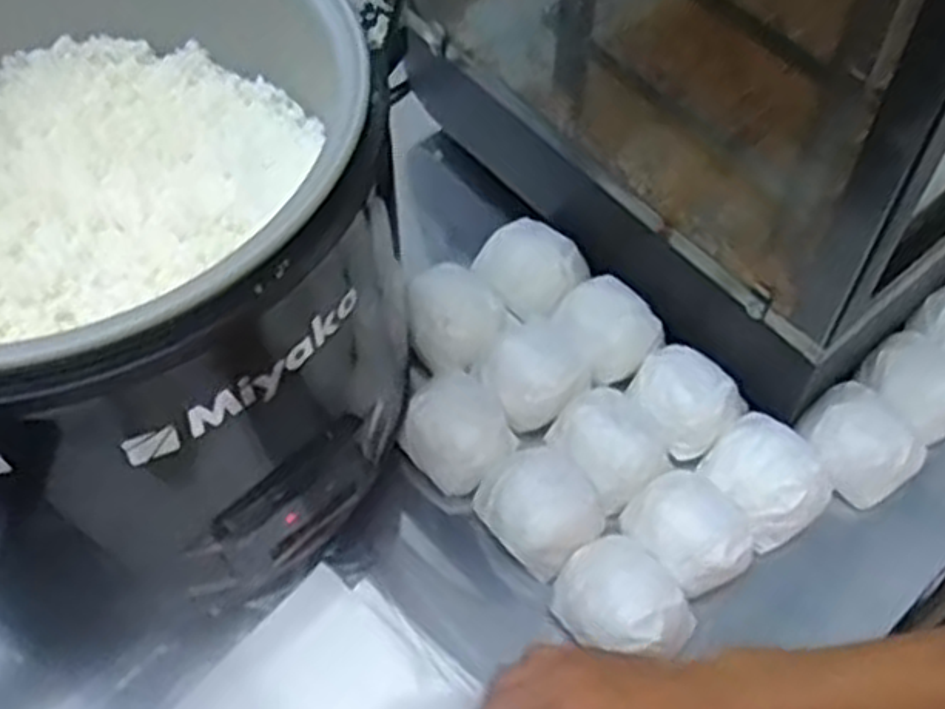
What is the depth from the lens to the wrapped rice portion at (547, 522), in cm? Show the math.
Edge pixels: (504, 459), (583, 546)
Real size across the view ≈ 8.5 cm
Size in the image = √((583 - 504)² + (546 - 459)²) = 118 px
Focal length ≈ 1030 px
Distance = focal length × real size / size in the image = 1030 × 8.5 / 118 = 74.2 cm
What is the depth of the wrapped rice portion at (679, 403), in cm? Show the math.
Edge pixels: (645, 358), (721, 435)
Real size across the view ≈ 8.5 cm
Size in the image = √((721 - 645)² + (435 - 358)²) = 108 px
Distance = focal length × real size / size in the image = 1030 × 8.5 / 108 = 81.1 cm
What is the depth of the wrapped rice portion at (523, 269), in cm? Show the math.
Edge pixels: (496, 230), (560, 301)
Real size across the view ≈ 8.1 cm
Size in the image = √((560 - 496)² + (301 - 230)²) = 96 px
Distance = focal length × real size / size in the image = 1030 × 8.1 / 96 = 86.9 cm
